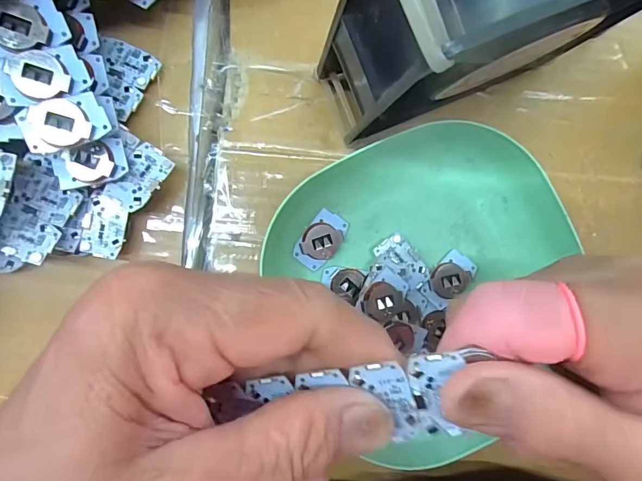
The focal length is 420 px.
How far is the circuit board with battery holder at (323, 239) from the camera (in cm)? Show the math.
Edge pixels: (340, 216), (302, 264)
Actual span ≈ 3.0 cm
Apparent span = √((340 − 302)² + (264 − 216)²) = 61 px
Distance = focal length × actual span / apparent span = 420 × 3.0 / 61 = 20.7 cm
